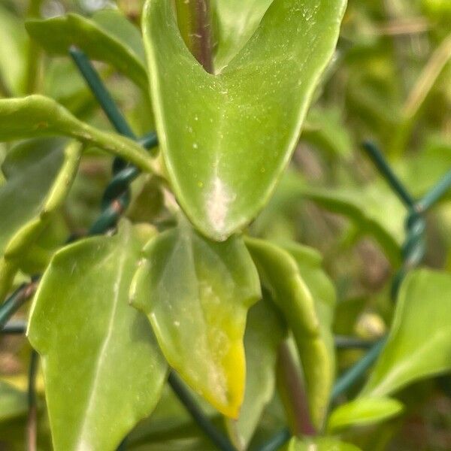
The estimated depth of the blurred green leaf at pixel <200, 309> from the camera is 11.2 cm.
The estimated depth of the plant stem at pixel <293, 393> from the camera is 13.0 cm.
The estimated depth of the point at <134, 198> from the camera is 12.4 cm.
The estimated depth of the point at <252, 121> from the camera is 9.9 cm.
The estimated depth of the point at <269, 264> from the camera is 12.1 cm.
The estimated depth of the point at <121, 189> from the camera is 12.1 cm.
